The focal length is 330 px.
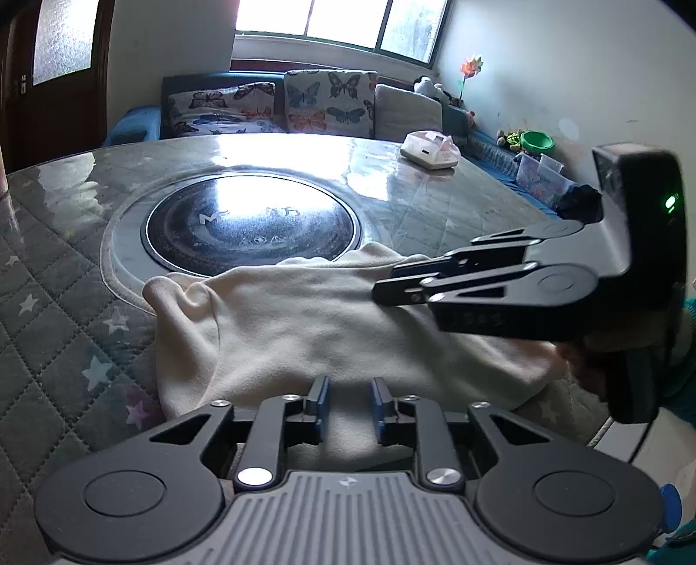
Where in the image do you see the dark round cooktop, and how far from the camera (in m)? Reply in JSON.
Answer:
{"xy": [249, 226], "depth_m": 0.311}

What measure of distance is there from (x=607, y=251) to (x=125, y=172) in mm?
542

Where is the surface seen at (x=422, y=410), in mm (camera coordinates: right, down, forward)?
(24, 34, 100)

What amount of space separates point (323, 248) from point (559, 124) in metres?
2.476

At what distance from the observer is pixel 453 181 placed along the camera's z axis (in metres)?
0.571

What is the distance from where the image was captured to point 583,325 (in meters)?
0.108

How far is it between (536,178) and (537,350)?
2150mm

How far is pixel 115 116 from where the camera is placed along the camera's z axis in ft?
4.186

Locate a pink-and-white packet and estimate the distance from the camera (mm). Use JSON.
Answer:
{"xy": [431, 150], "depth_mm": 570}

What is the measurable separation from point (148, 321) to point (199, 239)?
0.113m

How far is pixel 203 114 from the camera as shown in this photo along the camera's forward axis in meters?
1.368

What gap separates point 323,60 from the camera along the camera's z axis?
6.980ft

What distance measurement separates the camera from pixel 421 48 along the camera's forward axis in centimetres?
242.9

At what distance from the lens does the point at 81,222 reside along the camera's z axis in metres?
0.260

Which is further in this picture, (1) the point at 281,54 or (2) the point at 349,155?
(1) the point at 281,54

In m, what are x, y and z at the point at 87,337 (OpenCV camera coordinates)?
(-0.183, 0.022, 0.171)

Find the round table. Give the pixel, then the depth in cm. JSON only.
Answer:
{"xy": [436, 196], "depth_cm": 48.1}

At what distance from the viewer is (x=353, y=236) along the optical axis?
0.334 m

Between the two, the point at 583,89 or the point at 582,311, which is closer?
the point at 582,311

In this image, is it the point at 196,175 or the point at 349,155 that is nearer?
the point at 196,175
